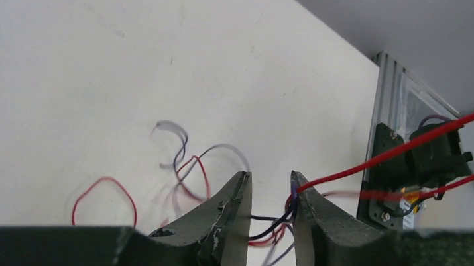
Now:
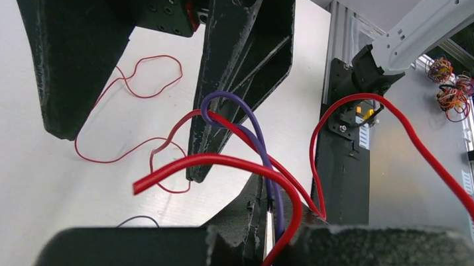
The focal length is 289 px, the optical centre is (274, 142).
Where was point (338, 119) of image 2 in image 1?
[381, 204]
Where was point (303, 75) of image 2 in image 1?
[346, 142]
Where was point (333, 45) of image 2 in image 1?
[380, 106]
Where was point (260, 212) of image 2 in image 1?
on the gripper
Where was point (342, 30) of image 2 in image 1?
[390, 88]
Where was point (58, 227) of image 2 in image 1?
out of view
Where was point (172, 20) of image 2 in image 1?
moved
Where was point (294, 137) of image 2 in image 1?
hidden
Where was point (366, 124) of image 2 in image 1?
[412, 211]
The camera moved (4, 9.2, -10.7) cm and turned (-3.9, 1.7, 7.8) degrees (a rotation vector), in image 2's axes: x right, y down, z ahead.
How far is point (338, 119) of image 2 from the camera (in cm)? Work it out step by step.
Same point in image 1: (381, 204)
Lens distortion: small
Corrected for the turn = (381, 204) rotated by (3.9, -1.7, -7.8) degrees = (376, 169)
Shift in y = 169 − 119 = 50 px
Pixels from centre = 169 − 142 = 27 px
Depth = (focal length × move down − pixels from centre × move ahead) ÷ shift = (289 × 9.2 − 27 × (-10.7)) ÷ 50 = (2658.8 − (-288.9)) ÷ 50 = 2947.7 ÷ 50 = 59.0 cm
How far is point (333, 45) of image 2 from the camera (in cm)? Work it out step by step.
Same point in image 1: (380, 106)
Lens distortion: small
Corrected for the turn = (380, 106) rotated by (3.9, -1.7, -7.8) degrees = (364, 73)
Shift in x = 364 − 333 = 31 px
Pixels from centre = 364 − 274 = 90 px
Depth = (focal length × move right − pixels from centre × move ahead) ÷ shift = (289 × 4 − 90 × (-10.7)) ÷ 31 = (1156 − (-963)) ÷ 31 = 2119 ÷ 31 = 68.4 cm
